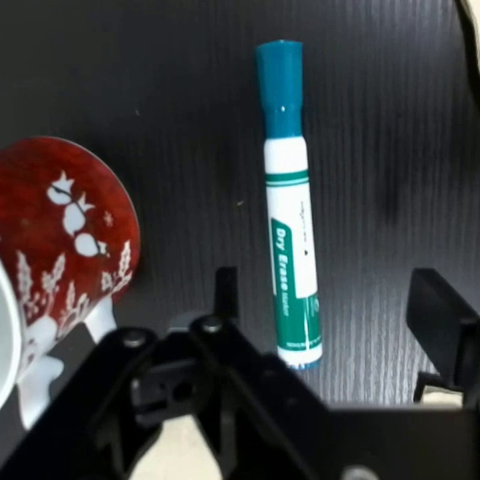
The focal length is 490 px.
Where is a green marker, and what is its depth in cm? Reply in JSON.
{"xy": [293, 233], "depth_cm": 18.1}
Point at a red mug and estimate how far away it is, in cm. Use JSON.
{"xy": [70, 200], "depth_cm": 19.1}
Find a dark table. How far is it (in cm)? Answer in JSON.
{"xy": [190, 87], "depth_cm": 20.9}
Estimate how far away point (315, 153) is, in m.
0.21
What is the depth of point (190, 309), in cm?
23.8
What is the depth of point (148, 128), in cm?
21.8
